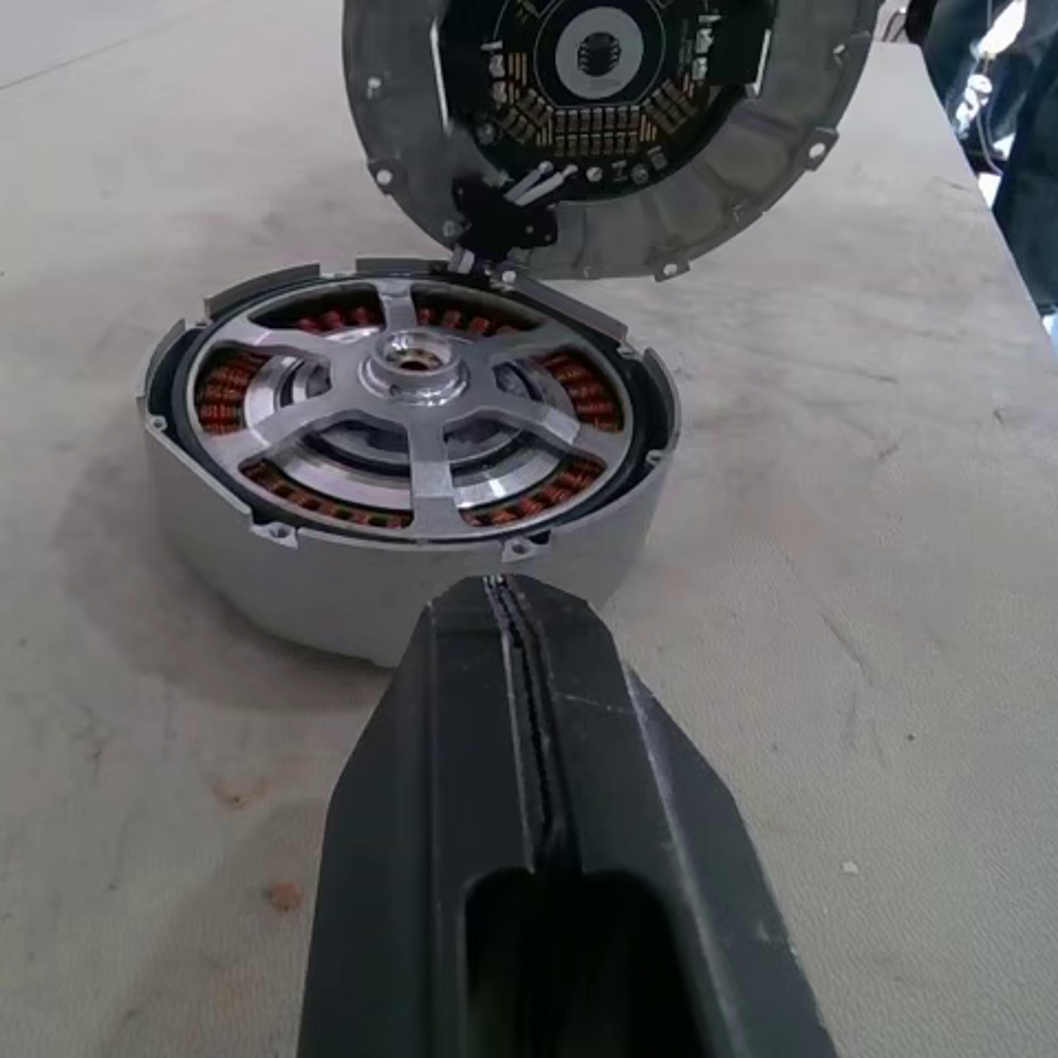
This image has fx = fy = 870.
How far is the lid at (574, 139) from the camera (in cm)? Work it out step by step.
Real size ≈ 9.2 cm
Endpoints: (362, 139), (834, 139)
Size in pixels = 834 - 362 = 472 px
Depth = focal length * real size / size in pixels = 870 * 9.2 / 472 = 17.0 cm
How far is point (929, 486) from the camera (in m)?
0.197
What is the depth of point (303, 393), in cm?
16.3
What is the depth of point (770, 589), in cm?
16.6
